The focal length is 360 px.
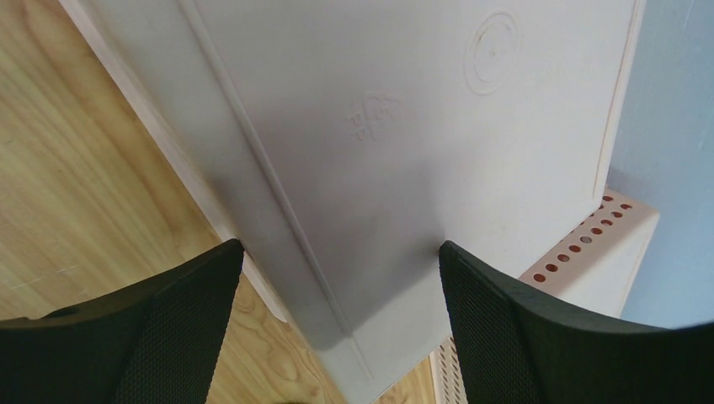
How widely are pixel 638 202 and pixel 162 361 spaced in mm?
373

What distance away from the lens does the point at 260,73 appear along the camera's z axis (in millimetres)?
85

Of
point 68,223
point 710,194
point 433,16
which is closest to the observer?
point 433,16

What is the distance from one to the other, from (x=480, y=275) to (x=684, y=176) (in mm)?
311

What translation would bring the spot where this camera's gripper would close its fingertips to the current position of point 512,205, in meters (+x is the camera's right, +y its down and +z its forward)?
(0.078, -0.017, 0.015)

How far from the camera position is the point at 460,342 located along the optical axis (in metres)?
0.12

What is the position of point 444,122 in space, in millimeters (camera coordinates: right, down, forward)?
(31, -26, 123)

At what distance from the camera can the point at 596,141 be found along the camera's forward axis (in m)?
0.19

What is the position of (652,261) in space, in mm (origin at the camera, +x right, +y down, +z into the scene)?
(297, 61, 357)

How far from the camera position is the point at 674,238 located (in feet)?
1.08

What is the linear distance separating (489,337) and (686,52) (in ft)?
0.98

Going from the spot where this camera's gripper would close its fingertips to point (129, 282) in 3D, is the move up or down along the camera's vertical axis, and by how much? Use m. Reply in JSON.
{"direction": "down", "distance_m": 0.019}

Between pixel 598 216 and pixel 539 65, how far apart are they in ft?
0.74

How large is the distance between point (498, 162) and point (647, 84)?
23.7 cm

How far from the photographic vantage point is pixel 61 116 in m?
0.13

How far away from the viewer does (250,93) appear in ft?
0.28

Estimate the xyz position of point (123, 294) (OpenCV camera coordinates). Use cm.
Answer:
(-5.6, 2.3, 8.8)

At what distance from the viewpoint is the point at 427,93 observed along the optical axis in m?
0.11

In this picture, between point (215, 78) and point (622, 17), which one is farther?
point (622, 17)

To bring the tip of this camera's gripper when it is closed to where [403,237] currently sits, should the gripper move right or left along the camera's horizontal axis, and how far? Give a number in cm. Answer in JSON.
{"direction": "right", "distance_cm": 2.4}

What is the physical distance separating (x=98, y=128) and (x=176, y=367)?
9.6cm

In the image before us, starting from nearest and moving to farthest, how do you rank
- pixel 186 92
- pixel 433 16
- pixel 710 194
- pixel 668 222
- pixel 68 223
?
pixel 186 92 → pixel 433 16 → pixel 68 223 → pixel 710 194 → pixel 668 222

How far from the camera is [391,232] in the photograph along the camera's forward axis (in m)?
0.13

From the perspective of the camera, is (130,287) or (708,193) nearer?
(130,287)

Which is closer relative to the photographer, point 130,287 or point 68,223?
point 130,287

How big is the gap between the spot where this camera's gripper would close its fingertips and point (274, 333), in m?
0.12

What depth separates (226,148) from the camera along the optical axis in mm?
87
